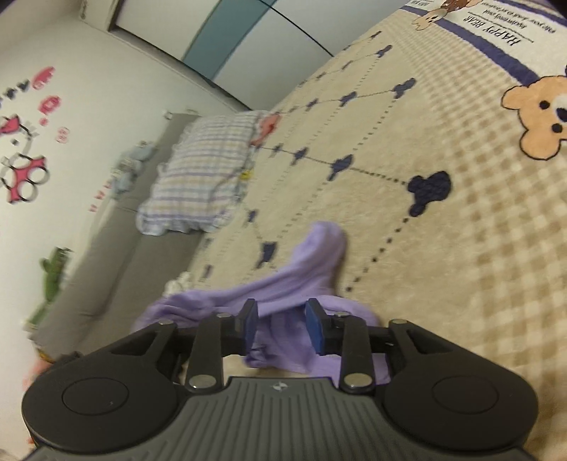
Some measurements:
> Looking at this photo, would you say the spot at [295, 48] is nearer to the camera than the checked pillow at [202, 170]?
No
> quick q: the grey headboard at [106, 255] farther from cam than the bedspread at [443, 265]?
Yes
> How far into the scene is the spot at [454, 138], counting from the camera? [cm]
25.2 cm
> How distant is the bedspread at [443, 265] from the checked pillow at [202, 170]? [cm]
92.3 cm
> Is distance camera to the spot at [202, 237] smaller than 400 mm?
No
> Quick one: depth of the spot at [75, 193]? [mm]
993 mm
